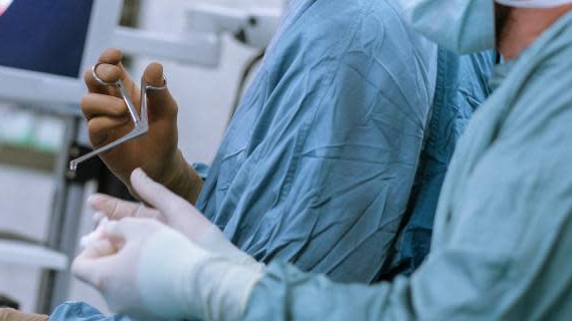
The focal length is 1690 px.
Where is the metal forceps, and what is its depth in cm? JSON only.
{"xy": [134, 114], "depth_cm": 159.3}
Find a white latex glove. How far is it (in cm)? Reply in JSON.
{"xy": [167, 215], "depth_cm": 138.8}
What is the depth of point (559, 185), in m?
1.204
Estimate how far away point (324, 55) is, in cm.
147.8
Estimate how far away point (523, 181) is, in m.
1.215
